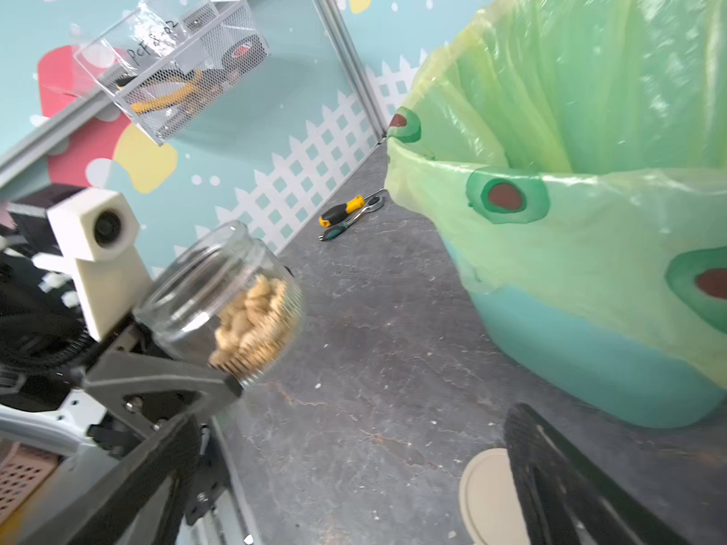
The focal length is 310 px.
> I'm trying to figure out if the spot at (136, 350) or the spot at (193, 507) is closer to the camera. Which?
the spot at (136, 350)
> For this image, is the camera closer to the spot at (285, 498) or not, when compared with the spot at (584, 208)? (Y/N)
N
> Which of the two, the spot at (439, 502) or the spot at (632, 65), is further from the camera?
the spot at (439, 502)
